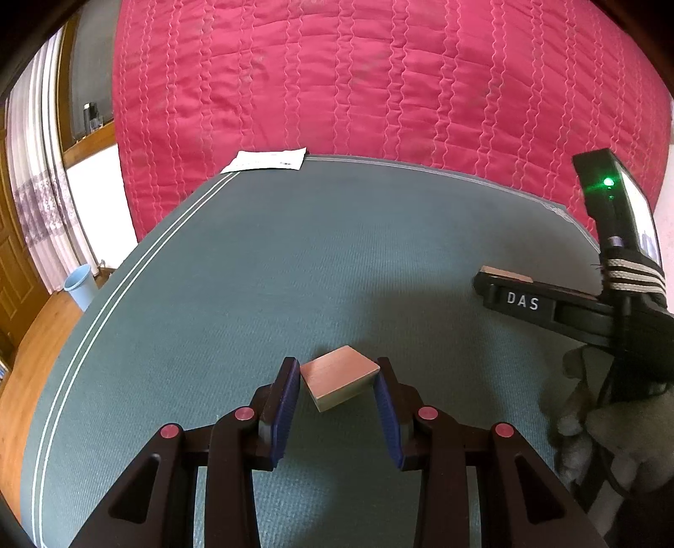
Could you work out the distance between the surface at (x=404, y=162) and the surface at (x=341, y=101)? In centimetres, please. 17.9 cm
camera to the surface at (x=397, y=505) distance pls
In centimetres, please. 9.4 cm
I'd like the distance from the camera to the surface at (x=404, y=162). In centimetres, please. 46.2 cm
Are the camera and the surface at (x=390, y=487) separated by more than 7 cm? yep
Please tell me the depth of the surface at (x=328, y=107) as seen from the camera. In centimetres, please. 40.9 cm
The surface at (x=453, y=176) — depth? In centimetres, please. 43.7 cm
